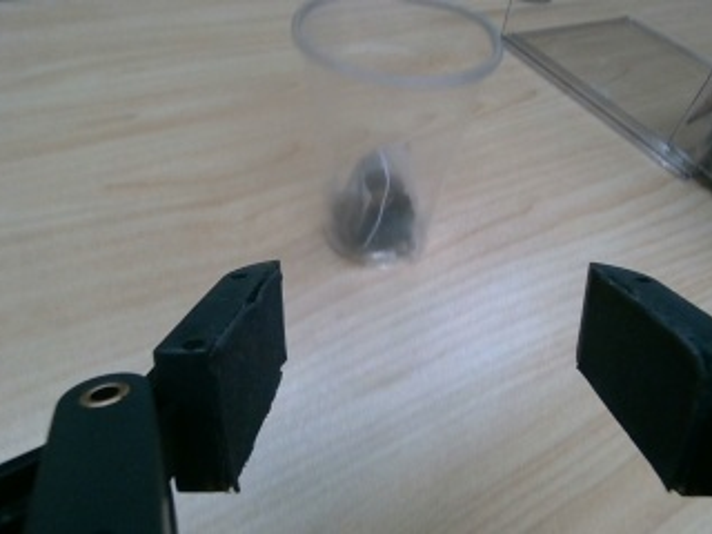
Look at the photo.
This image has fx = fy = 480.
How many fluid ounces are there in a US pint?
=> 16 US fluid ounces
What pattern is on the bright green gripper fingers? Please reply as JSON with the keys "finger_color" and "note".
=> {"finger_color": "black", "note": "The gripper fingers are black, not bright green, and no pattern is visible on them."}
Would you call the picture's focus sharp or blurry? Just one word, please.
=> Blurry
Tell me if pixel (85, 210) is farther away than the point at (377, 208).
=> Yes.
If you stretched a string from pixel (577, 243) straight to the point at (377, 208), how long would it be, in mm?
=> 111 mm.
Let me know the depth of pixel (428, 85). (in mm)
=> 140 mm.
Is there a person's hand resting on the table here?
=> No, no hand is visible.
